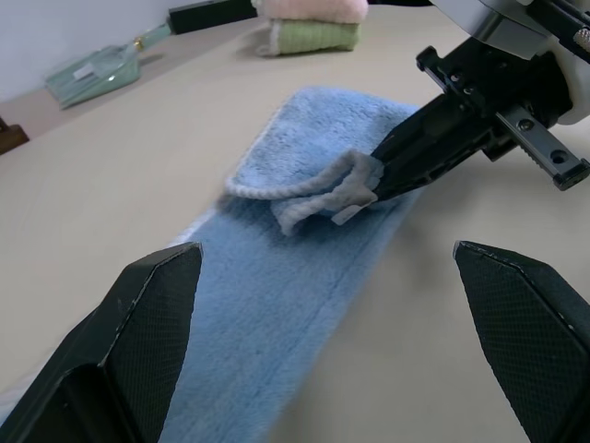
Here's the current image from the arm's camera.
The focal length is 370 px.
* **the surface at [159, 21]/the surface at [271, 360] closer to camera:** the surface at [271, 360]
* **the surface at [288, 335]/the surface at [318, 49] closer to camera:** the surface at [288, 335]
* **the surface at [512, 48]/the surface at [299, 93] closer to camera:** the surface at [512, 48]
